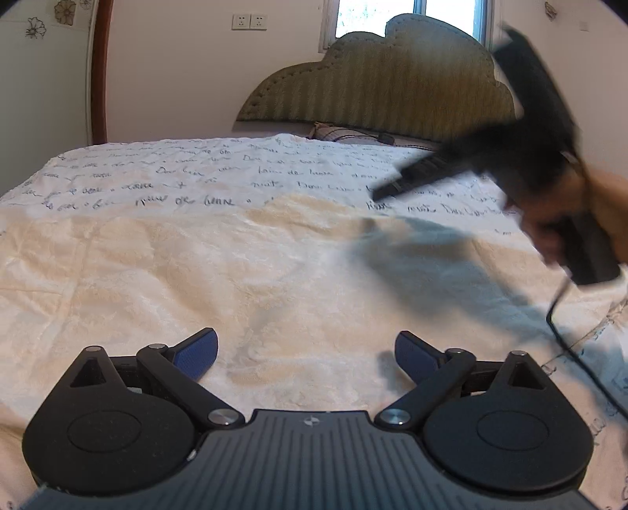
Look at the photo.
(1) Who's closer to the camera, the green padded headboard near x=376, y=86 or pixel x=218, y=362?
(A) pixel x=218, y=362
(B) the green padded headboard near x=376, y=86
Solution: A
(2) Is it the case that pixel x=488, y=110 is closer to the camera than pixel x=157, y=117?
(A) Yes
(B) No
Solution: B
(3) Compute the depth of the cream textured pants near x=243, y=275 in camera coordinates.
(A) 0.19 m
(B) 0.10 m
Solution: A
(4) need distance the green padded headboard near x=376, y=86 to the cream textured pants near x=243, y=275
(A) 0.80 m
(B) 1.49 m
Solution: B
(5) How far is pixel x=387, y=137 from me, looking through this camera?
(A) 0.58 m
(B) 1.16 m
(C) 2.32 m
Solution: B
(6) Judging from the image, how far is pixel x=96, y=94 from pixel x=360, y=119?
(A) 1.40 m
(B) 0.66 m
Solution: A
